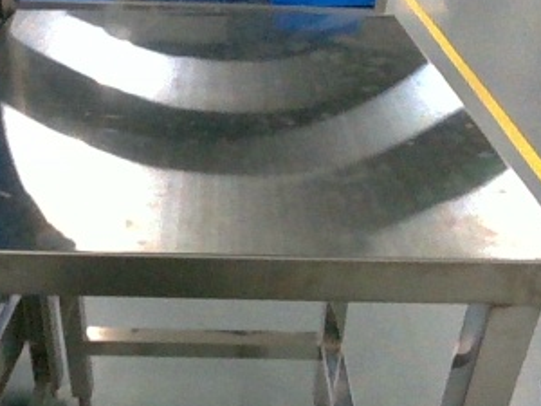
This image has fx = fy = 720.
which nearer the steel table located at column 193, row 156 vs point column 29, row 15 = The steel table located at column 193, row 156
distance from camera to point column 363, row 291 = 515 mm
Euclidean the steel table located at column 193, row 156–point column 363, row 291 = 209 mm
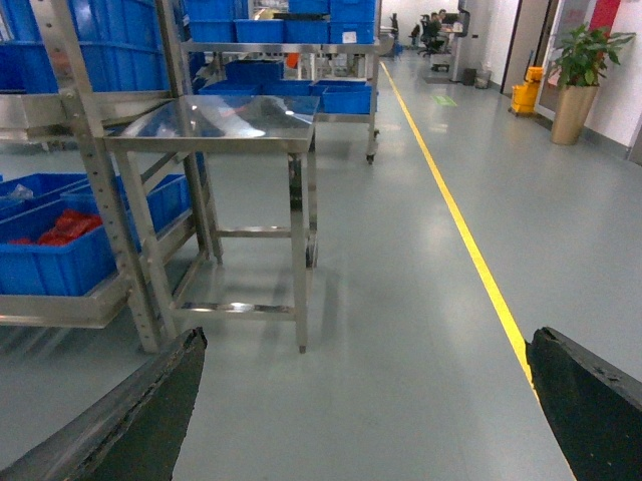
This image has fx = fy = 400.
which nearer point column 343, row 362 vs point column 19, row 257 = Point column 19, row 257
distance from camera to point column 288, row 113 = 1317 mm
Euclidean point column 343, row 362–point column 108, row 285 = 806 mm
